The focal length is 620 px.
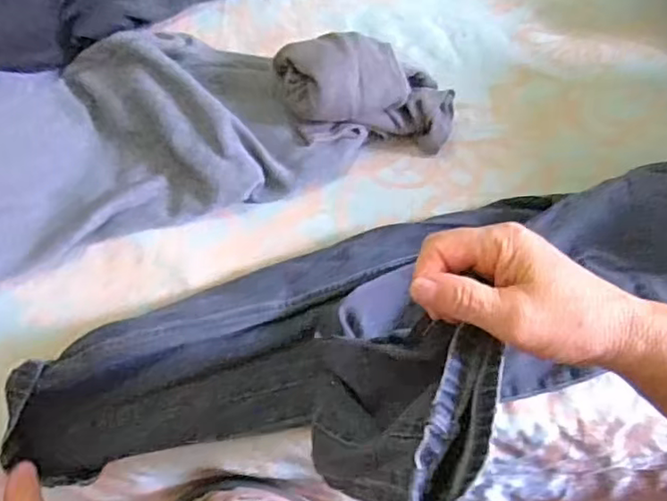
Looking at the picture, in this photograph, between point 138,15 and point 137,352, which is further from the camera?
point 138,15

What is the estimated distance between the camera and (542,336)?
306 mm

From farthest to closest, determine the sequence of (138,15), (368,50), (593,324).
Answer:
(138,15) → (368,50) → (593,324)

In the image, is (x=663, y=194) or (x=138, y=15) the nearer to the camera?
(x=663, y=194)

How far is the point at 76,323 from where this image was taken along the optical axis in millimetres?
642

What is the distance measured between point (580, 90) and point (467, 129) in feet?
0.497

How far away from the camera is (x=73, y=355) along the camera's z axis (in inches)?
22.15

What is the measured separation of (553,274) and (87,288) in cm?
48.8

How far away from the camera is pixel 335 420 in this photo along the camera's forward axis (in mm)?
466

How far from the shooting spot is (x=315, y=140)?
2.240ft

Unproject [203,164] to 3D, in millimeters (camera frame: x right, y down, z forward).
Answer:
(-128, -87, 676)

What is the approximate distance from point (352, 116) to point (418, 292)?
1.262 feet

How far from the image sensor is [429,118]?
0.677 metres

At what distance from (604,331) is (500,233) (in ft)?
0.248

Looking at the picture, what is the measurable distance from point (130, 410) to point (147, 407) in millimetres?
13

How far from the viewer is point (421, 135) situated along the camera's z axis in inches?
27.27

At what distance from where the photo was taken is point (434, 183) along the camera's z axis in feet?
2.275

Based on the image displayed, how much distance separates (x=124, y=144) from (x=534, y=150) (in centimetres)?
45.2

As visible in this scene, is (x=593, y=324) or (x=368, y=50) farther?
(x=368, y=50)

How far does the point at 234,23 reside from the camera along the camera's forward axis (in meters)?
0.854

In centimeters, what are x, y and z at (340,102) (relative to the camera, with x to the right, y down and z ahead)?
(1.2, -15.1, 65.6)

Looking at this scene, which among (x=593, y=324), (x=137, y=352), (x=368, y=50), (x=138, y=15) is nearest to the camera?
(x=593, y=324)

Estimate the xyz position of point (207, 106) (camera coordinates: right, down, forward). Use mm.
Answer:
(-125, -147, 684)
